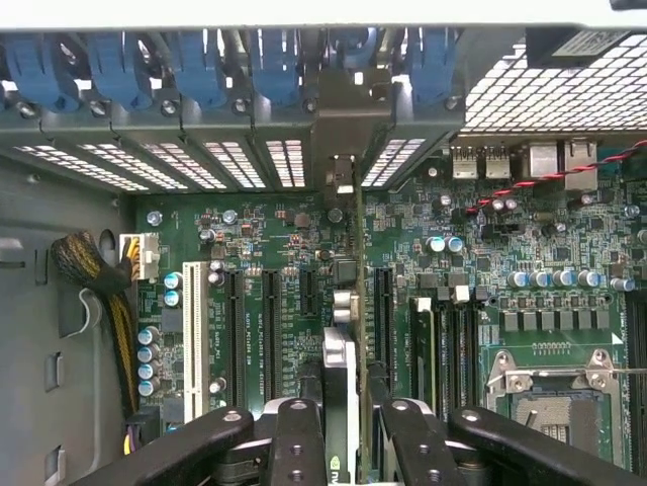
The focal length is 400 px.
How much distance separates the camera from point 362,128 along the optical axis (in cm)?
12.2

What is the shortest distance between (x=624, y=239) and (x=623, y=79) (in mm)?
126

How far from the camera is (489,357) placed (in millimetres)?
221

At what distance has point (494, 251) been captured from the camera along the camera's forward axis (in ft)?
0.735

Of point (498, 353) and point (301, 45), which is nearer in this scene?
point (301, 45)

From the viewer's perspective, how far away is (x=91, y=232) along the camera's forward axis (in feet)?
0.615

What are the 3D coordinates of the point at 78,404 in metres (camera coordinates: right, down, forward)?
(-0.109, 0.070, 0.175)

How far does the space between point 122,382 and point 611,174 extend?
0.295 meters

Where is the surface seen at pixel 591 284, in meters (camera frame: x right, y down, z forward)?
(0.148, 0.020, 0.217)

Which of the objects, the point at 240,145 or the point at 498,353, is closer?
the point at 240,145

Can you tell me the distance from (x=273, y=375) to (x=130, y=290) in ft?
0.294

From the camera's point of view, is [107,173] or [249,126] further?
[107,173]

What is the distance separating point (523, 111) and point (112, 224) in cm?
20.2

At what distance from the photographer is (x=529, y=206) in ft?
0.739

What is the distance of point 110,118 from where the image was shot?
113mm

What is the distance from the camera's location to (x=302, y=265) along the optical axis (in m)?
0.221

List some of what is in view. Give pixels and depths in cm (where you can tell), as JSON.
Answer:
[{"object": "motherboard", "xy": [263, 238], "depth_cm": 22.1}, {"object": "gpu", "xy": [342, 359]}]

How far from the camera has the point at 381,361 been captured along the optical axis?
0.709ft
